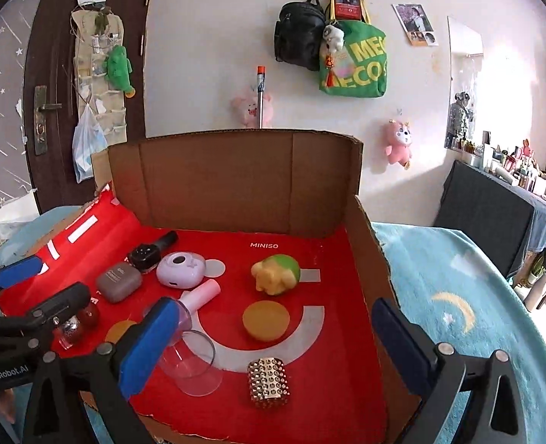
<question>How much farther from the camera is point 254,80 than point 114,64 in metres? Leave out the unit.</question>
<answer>0.348</answer>
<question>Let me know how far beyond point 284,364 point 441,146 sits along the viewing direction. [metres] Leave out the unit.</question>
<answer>0.893</answer>
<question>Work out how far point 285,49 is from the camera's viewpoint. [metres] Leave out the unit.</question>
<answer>0.835</answer>
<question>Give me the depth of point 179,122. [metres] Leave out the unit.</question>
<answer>1.151</answer>
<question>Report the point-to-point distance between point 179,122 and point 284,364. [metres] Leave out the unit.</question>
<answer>1.311</answer>
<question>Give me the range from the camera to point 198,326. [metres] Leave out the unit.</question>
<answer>0.180</answer>
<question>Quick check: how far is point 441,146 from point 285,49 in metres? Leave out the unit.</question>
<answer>0.989</answer>
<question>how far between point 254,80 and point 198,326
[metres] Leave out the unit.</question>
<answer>1.158</answer>
